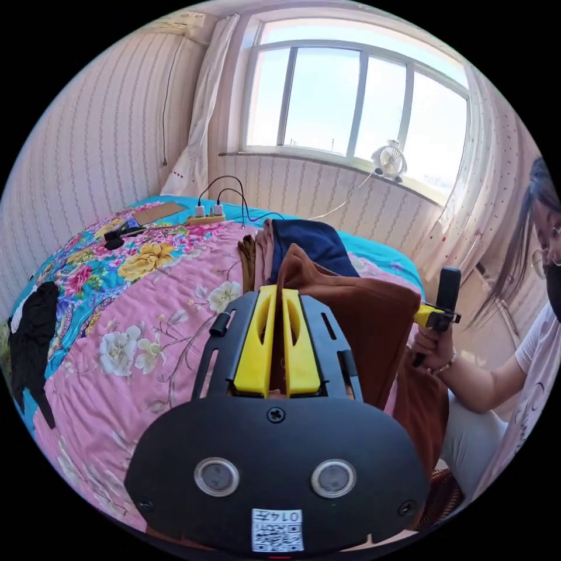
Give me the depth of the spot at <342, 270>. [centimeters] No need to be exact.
Approximately 42 cm
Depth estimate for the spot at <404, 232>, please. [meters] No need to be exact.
Approximately 1.16 m
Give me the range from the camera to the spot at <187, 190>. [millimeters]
Approximately 1333 mm
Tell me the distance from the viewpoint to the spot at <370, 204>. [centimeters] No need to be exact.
Approximately 116 cm
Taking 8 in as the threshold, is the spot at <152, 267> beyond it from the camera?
Yes
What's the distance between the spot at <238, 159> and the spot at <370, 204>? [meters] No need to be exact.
Approximately 1.30 m
